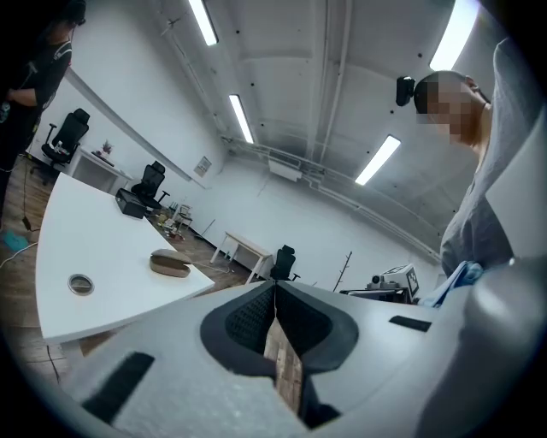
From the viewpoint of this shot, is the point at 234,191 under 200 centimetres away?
No
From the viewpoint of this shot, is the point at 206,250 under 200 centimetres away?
No
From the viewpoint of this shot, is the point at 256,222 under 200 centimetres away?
No
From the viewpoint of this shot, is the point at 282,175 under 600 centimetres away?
Yes
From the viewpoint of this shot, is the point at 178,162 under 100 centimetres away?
No
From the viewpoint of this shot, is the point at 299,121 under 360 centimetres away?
Yes
